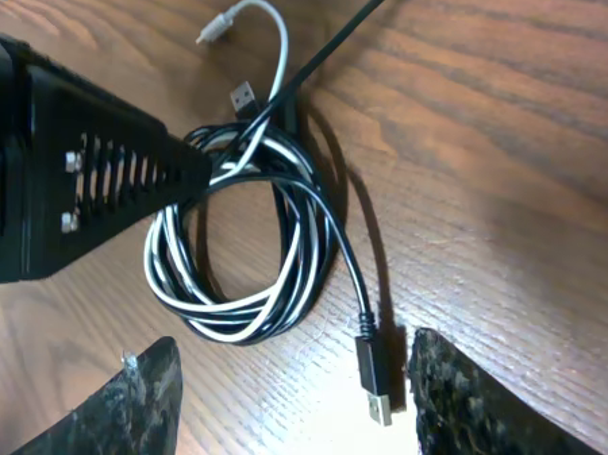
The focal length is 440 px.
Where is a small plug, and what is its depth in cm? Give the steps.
Position in the image: (368, 344)
Edge pixels: (368, 336), (381, 424)
Size in pixels = √((381 − 368)² + (424 − 336)²) = 89 px
Actual size ≈ 3.5 cm
Depth = focal length × actual size / size in pixels = 440 × 3.5 / 89 = 17.3 cm
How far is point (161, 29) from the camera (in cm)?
28.2
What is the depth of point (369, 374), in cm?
17.2
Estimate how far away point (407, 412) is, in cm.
17.0
